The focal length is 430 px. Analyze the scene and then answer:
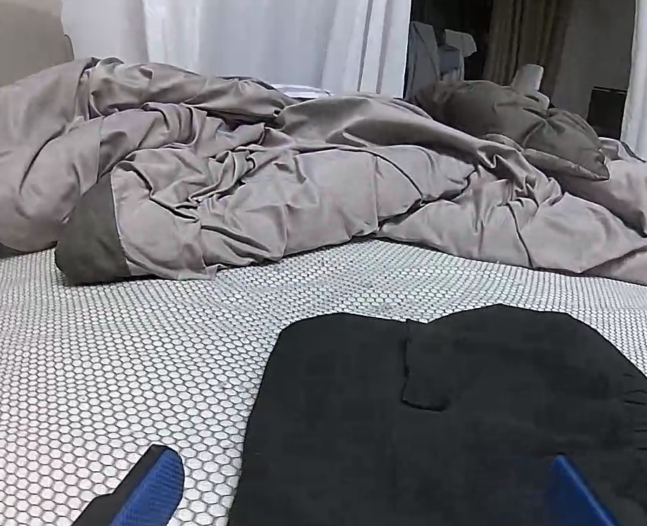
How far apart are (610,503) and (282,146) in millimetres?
723

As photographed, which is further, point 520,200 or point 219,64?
point 219,64

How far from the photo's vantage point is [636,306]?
1.596ft

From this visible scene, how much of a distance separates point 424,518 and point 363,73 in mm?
1618

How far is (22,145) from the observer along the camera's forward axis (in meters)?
0.541

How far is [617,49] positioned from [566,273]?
3645 mm

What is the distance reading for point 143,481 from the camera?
90 mm

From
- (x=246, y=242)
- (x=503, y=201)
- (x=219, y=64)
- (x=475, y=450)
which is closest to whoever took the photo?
(x=475, y=450)

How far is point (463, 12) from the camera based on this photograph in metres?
3.307

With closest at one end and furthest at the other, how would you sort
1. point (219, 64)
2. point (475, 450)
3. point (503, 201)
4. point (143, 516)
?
point (143, 516)
point (475, 450)
point (503, 201)
point (219, 64)

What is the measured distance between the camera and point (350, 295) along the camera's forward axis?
1.558 feet

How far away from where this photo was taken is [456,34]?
3.129m

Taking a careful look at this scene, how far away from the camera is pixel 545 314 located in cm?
35.0

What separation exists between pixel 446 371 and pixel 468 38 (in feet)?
11.909

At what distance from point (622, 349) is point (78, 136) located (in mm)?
792

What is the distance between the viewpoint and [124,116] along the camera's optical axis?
635 millimetres

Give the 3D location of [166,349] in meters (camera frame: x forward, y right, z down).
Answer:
(0.344, -0.133, 0.069)

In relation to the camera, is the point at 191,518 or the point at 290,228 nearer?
the point at 191,518

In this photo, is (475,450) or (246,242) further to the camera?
(246,242)

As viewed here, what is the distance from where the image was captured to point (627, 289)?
1.781ft

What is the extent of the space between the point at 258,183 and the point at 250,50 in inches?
46.30

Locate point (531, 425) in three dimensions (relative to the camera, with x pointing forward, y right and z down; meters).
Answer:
(0.226, 0.125, 0.096)

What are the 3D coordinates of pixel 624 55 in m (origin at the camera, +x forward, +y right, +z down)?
(2.726, 2.452, -1.907)
